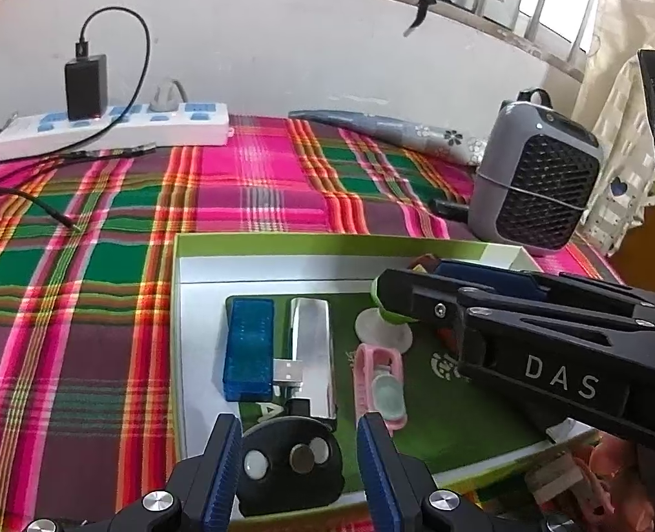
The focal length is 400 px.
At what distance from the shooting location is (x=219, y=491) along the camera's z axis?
0.078 m

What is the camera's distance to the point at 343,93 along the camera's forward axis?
609mm

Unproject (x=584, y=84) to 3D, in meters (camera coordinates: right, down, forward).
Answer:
(0.472, -0.349, 0.567)

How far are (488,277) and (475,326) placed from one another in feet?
0.289

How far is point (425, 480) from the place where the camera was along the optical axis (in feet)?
0.269

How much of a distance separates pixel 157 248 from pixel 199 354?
0.300 feet

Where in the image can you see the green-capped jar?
(394,317)

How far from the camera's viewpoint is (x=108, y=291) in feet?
0.656

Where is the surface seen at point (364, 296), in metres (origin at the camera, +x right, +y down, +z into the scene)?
(0.023, 0.018, 0.241)

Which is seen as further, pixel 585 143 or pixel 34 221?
pixel 585 143

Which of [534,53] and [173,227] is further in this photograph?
[534,53]

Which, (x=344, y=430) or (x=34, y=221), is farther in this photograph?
(x=34, y=221)

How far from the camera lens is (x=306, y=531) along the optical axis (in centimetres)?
12.4

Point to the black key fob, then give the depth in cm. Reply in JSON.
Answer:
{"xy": [291, 468], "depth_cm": 12.9}

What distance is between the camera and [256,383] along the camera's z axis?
16.0 cm

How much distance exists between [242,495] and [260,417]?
1.79 inches

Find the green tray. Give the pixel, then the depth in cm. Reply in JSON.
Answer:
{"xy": [194, 245], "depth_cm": 20.2}

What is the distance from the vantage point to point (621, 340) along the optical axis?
7.9 centimetres

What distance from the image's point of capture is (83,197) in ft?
0.891

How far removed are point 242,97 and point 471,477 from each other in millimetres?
586
